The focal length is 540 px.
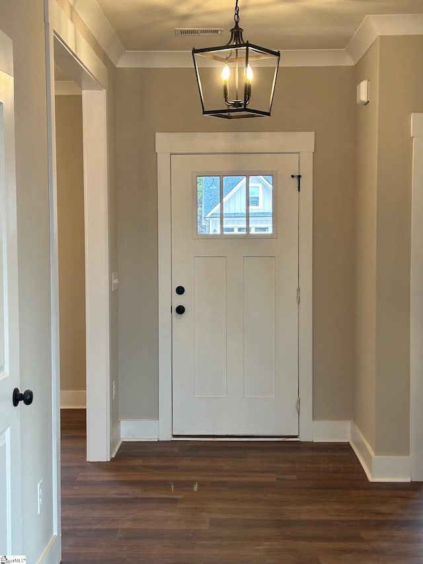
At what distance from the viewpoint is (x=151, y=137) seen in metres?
3.80

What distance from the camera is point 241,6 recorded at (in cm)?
291

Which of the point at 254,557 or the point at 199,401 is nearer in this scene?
the point at 254,557

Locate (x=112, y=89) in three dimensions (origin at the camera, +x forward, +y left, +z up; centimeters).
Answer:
(365, 67, 130)

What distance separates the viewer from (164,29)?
10.8ft

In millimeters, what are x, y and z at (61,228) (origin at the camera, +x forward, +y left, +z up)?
(4605, 1274, 456)

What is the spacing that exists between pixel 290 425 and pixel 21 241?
255cm

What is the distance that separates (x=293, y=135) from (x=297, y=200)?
44 cm

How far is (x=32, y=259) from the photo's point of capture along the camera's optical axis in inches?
85.0

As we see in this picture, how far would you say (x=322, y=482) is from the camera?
126 inches

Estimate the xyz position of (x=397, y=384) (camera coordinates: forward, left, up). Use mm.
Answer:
(3238, -1113, -613)

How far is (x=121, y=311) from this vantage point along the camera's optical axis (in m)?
3.88

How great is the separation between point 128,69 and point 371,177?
1819mm

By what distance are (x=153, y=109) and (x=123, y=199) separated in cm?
66

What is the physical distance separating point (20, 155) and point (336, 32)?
2.26 meters

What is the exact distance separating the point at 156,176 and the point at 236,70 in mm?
1782

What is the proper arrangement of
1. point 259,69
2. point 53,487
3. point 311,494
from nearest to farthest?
point 53,487
point 311,494
point 259,69

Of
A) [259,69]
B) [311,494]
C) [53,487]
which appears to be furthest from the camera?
[259,69]

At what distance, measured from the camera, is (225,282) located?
12.7 feet

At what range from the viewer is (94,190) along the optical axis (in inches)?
136

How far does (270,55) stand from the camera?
216cm

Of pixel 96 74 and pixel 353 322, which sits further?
pixel 353 322

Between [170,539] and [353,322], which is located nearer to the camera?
[170,539]
